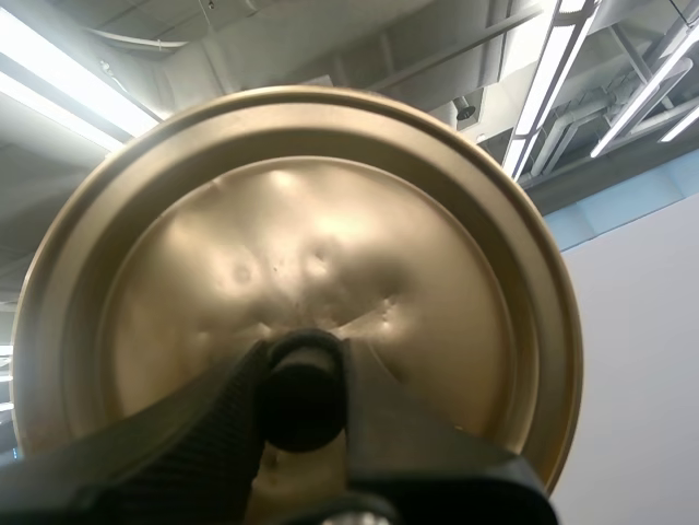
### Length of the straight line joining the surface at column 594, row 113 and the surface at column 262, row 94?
491.4cm

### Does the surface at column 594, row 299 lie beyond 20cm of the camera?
Yes

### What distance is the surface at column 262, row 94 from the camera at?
12.7cm

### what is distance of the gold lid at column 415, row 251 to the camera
13.7cm

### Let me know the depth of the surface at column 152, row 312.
13.1cm

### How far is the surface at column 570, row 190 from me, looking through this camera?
508.4cm

